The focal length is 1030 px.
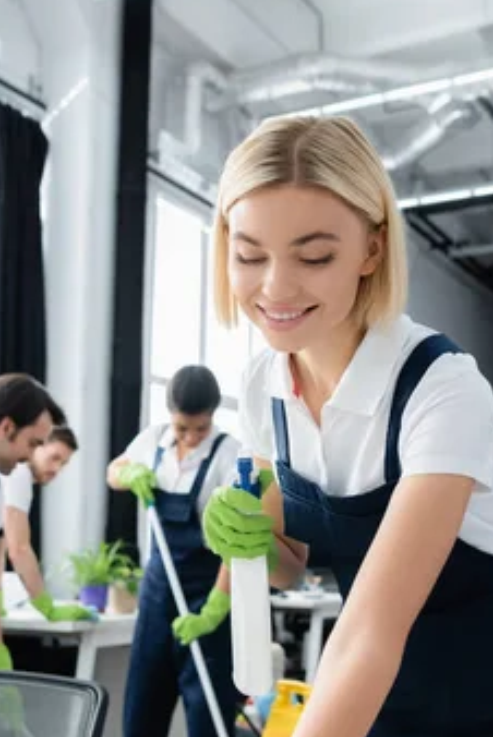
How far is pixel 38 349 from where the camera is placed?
189 inches

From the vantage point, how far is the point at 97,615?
3.94 m

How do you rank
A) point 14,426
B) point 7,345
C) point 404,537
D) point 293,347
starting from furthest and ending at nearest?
point 7,345 → point 14,426 → point 293,347 → point 404,537

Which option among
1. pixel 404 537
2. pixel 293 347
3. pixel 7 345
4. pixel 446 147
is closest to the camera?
pixel 404 537

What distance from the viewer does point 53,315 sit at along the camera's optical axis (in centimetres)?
508

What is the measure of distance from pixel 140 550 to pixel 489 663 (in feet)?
13.7

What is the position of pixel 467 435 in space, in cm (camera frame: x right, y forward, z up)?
(22, 105, -7)

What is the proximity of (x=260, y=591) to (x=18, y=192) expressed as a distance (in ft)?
12.1

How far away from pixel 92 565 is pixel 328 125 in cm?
339

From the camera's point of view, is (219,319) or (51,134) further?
(51,134)

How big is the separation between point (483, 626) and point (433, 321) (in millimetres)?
7770

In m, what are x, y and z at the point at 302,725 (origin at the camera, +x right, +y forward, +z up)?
(0.05, 0.92, -0.32)

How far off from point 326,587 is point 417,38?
3390 mm

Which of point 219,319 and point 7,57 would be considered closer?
point 219,319

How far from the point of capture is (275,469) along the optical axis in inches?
54.0

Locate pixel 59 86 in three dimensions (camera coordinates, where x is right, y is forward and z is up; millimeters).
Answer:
(-923, 5141, 1390)

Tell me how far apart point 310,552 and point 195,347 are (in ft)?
16.7

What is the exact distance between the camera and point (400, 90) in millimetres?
5672

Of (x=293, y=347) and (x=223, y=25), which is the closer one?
(x=293, y=347)

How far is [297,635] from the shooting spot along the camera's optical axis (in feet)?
18.7

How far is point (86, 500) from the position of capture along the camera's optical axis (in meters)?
4.99

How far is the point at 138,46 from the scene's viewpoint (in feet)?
17.6

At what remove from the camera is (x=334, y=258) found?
1135 millimetres
